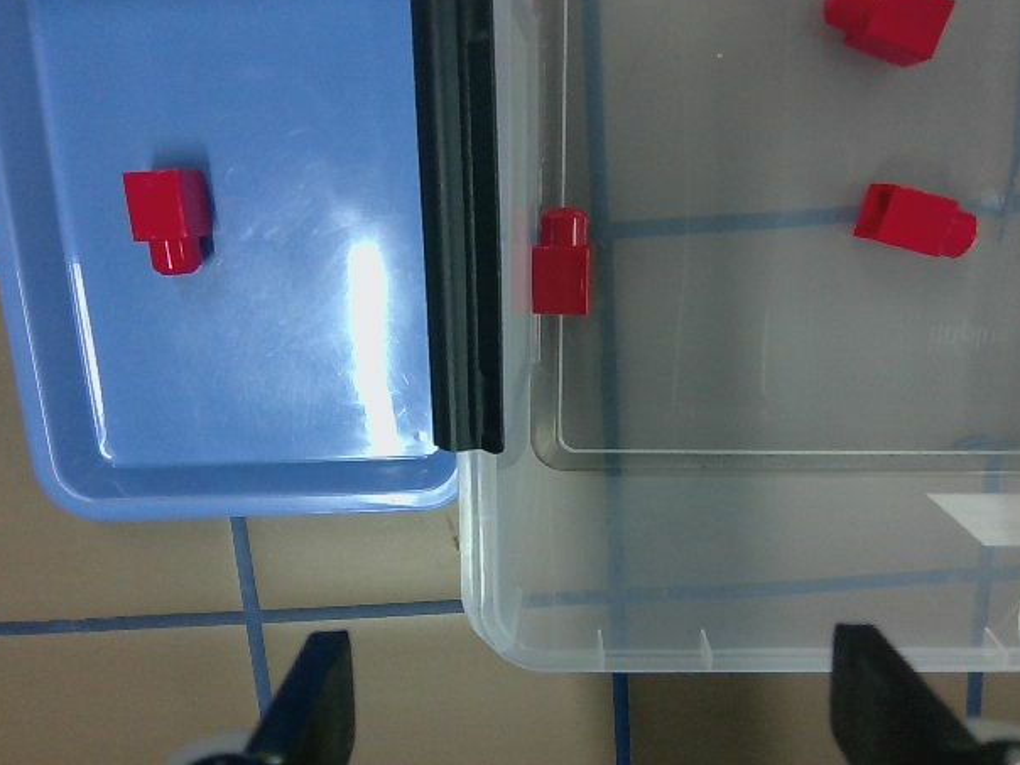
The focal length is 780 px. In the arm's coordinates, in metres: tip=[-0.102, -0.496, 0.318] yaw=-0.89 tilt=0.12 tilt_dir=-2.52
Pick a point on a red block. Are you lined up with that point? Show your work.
Red block: pixel (168, 200)
Spot straight below the gripper: (550, 338)
Error right in the picture ≈ -0.209 m
Error up in the picture ≈ 0.085 m
Picture right, in the arm's axes = (cos(yaw), sin(yaw)) = (cos(-0.89), sin(-0.89)) = (0.629, -0.777)
Picture up, in the arm's axes = (-sin(yaw), cos(yaw)) = (0.777, 0.629)
Move = error right × picture right + error up × picture up = -0.209 × (0.629, -0.777) + 0.085 × (0.777, 0.629) = (-0.065, 0.216) m
Target = tip + move = (-0.102, -0.496) + (-0.065, 0.216) = (-0.167, -0.280) m
Length of the move = √((-0.065)² + 0.216²) = 0.226 m
Lined up (within 0.02 m)? 0.226 ≥ 0.02, so no
